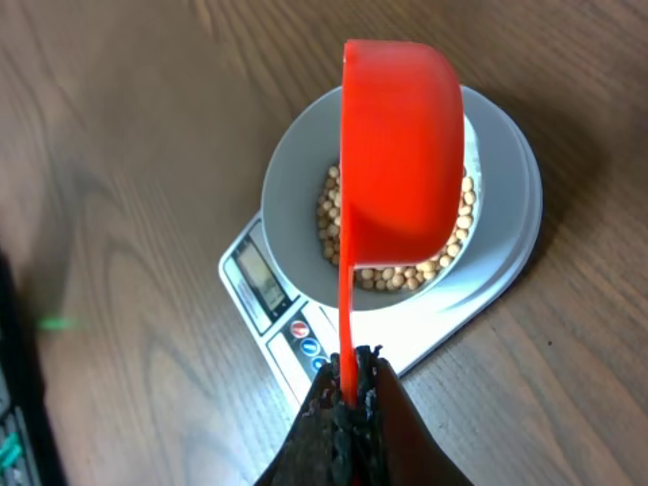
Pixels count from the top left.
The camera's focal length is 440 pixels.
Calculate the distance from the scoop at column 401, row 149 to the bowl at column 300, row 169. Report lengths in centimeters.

16.4 cm

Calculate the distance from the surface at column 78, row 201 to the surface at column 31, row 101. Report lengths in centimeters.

20.0 cm

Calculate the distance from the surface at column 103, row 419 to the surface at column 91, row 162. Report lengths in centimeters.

26.7 cm

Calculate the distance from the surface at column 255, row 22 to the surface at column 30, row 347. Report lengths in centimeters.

41.8 cm

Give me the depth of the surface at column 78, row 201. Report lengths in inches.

19.2 in

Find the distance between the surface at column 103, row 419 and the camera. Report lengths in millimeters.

410 mm

